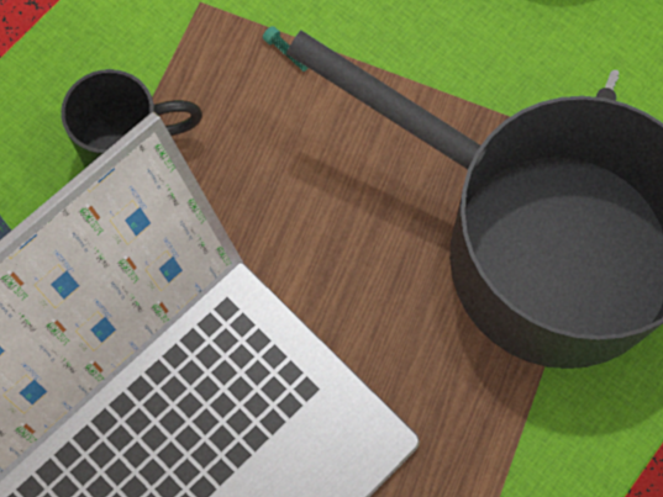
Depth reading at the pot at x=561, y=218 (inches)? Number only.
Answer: 39.0
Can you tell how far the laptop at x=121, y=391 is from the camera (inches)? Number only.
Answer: 36.8
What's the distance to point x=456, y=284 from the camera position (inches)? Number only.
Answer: 38.0
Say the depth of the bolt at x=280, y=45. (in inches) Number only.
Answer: 40.7
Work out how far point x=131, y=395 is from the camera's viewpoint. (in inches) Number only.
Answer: 36.8
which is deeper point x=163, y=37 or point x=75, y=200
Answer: point x=163, y=37
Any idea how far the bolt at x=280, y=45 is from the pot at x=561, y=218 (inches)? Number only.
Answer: 11.6
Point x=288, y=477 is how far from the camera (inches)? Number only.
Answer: 35.9
